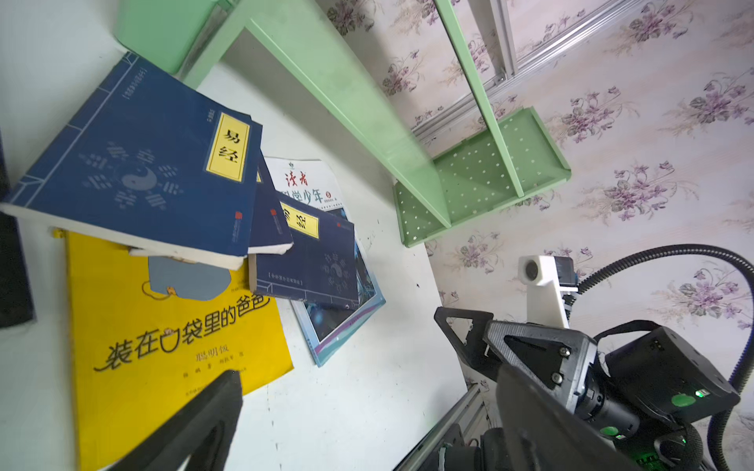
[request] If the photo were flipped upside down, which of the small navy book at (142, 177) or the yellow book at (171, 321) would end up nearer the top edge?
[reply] the yellow book
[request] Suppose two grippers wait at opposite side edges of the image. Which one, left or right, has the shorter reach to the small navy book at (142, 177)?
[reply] left
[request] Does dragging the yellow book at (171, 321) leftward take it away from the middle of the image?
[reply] yes
